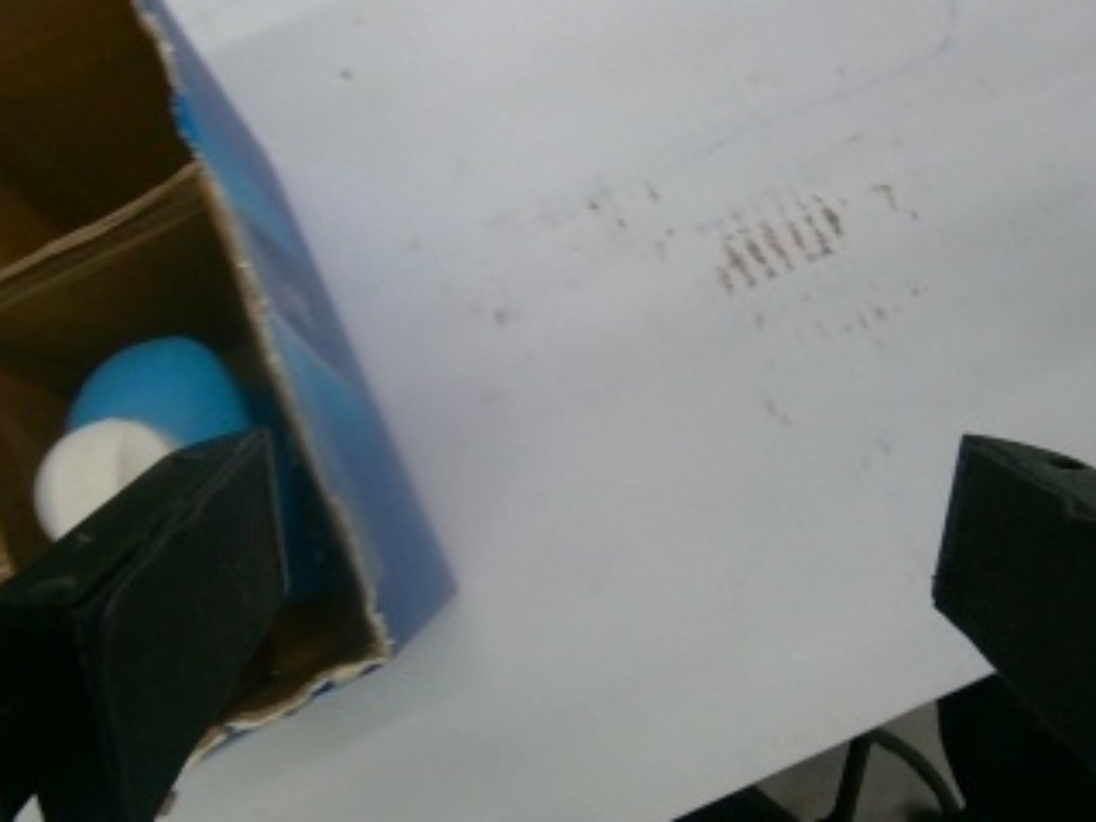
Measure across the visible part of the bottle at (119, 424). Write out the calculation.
Actual size ≈ 5.9 cm
Edge pixels: (39, 470), (224, 366)
Apparent size = √((224 − 39)² + (470 − 366)²) = 212 px
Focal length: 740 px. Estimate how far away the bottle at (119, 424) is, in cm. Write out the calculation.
Distance from the camera = focal length × actual size ÷ apparent size = 740 × 5.9 ÷ 212 = 20.6 cm
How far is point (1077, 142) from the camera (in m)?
0.392
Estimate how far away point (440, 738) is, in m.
0.354
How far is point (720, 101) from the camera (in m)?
0.393
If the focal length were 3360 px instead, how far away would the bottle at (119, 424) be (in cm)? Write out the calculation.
Distance from the camera = focal length × actual size ÷ apparent size = 3360 × 5.9 ÷ 212 = 93.5 cm
